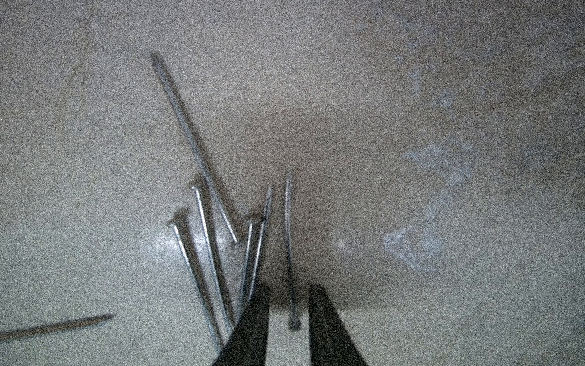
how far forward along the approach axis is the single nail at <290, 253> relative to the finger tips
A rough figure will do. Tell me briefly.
Roughly 0.01m.
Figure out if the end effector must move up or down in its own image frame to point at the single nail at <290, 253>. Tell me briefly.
Up, toward the single nail at <290, 253>.
